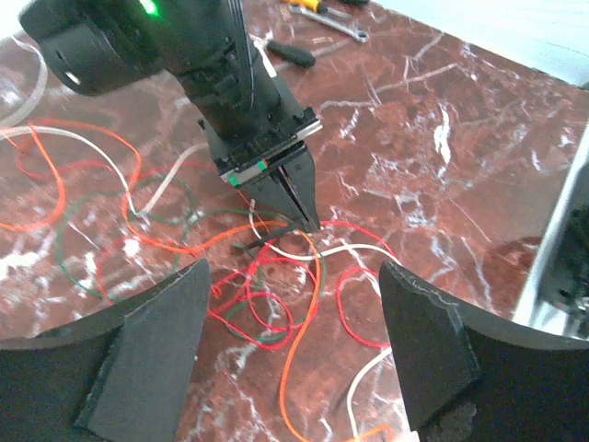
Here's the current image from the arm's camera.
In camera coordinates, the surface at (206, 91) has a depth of 22.8 cm.
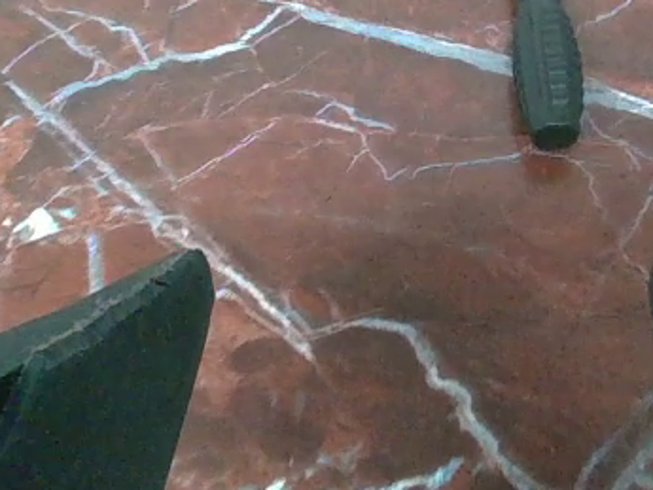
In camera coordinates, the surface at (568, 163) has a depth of 20.9 cm.
